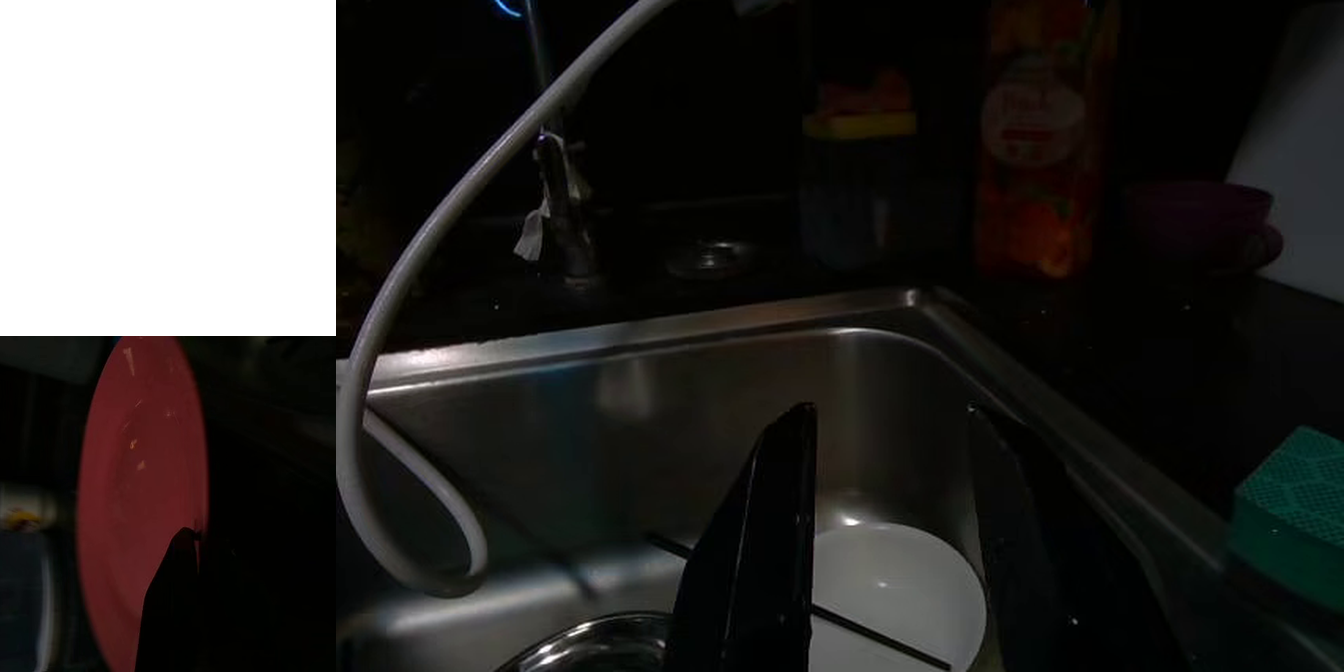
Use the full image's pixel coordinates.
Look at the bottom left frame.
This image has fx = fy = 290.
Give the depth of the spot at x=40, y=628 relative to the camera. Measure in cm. Looks like 39 cm.
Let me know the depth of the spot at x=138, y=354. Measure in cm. Roughly 15 cm.
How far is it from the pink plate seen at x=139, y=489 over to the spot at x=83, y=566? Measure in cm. Best guess: 9 cm.
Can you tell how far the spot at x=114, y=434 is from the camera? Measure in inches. I'd say 8 in.
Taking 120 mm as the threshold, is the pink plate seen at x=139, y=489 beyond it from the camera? Yes
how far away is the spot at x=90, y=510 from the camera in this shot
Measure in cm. About 24 cm.
